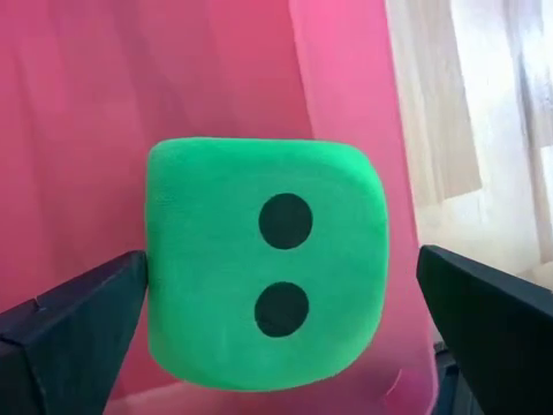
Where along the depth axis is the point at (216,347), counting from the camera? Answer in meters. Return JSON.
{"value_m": 0.108}
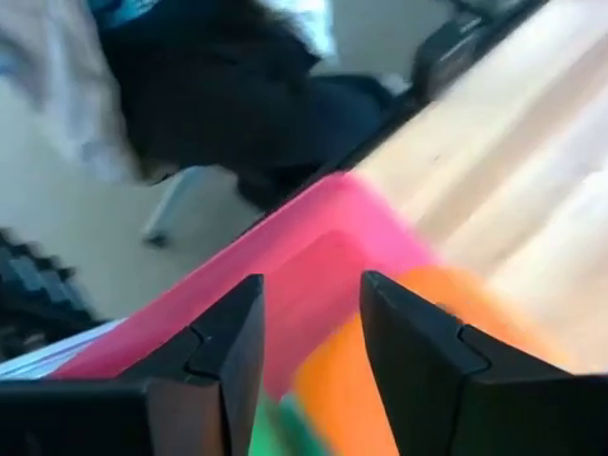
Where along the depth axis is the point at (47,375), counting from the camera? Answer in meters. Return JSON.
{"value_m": 0.240}
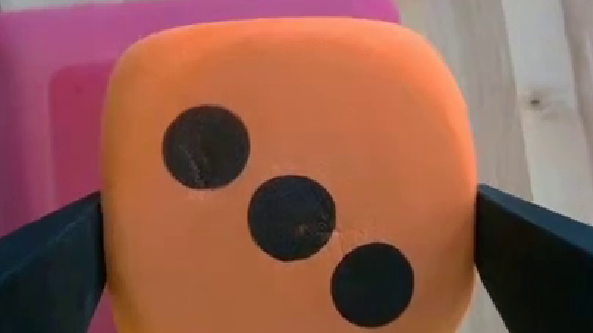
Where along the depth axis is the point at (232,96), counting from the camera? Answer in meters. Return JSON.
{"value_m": 0.086}
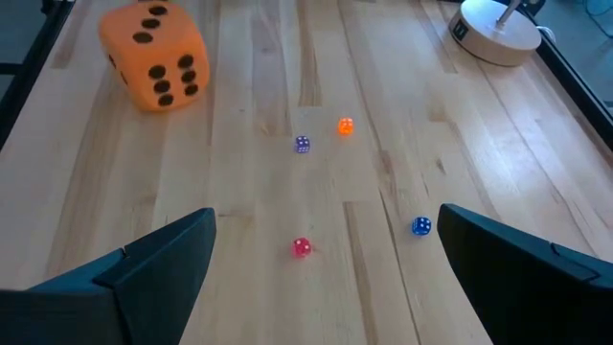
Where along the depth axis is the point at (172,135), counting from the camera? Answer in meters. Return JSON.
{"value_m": 0.326}
